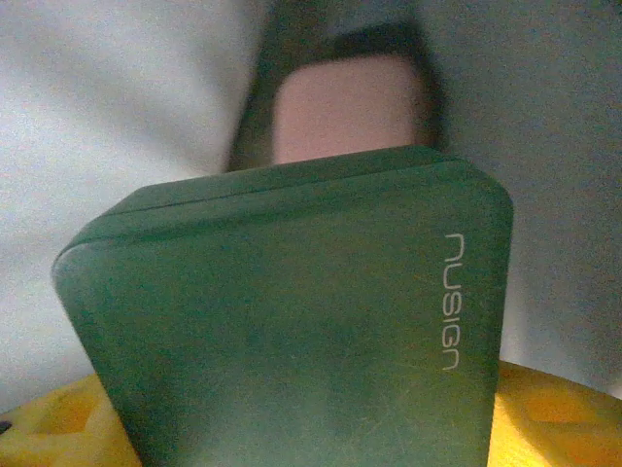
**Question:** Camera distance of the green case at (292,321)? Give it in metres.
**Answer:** 0.061

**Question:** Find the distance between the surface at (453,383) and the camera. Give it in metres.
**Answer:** 0.068

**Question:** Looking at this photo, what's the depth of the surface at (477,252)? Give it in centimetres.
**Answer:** 5.9

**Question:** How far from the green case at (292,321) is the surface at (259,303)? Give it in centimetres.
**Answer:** 0.6

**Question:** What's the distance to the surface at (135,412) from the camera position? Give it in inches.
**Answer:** 2.7

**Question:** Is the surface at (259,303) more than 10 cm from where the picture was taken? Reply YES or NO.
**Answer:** NO

